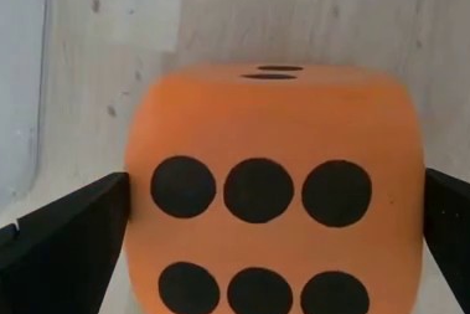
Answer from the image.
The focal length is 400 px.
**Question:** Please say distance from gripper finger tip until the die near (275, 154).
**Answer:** 1.6 cm.

